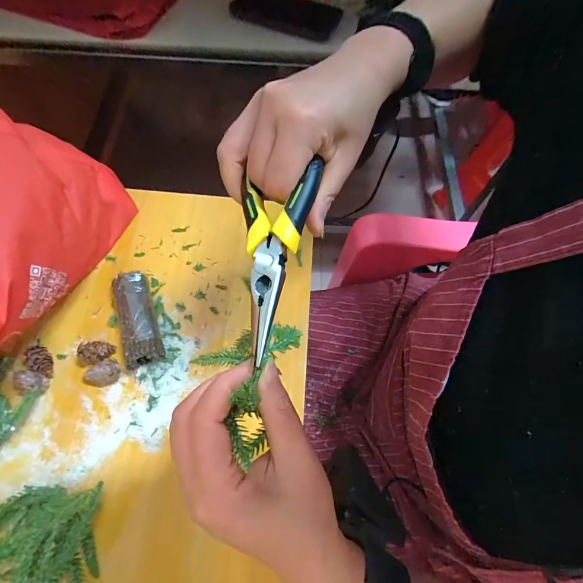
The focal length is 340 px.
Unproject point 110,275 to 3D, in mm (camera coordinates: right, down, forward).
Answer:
(-220, -20, 419)

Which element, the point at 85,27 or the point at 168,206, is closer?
the point at 168,206

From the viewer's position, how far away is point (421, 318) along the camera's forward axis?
0.275 meters

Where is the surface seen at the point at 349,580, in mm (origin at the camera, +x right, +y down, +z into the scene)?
(30, 150, 179)

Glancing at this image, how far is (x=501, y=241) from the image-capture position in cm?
22.6

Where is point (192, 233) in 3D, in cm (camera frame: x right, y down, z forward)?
(-12.9, -7.6, 45.0)

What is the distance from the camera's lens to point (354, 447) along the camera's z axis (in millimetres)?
417

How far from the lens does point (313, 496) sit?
0.581ft

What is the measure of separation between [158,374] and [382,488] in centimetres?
26.9

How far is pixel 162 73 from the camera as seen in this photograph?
54.7 cm

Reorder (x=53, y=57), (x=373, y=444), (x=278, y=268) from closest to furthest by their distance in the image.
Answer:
(x=278, y=268) → (x=373, y=444) → (x=53, y=57)

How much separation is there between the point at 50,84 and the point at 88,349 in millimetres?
511

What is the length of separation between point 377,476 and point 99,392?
31.3 cm

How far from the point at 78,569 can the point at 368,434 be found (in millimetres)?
306

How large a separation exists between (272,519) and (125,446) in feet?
0.782

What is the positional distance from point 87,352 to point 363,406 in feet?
1.046

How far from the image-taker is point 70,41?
533 mm

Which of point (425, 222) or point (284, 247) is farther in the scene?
point (425, 222)

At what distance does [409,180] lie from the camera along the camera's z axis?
116.0 cm

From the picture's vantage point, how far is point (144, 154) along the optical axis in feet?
2.374

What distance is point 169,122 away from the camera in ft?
2.120

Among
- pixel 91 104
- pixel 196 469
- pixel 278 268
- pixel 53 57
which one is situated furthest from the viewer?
pixel 91 104

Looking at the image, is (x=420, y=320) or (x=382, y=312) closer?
(x=420, y=320)
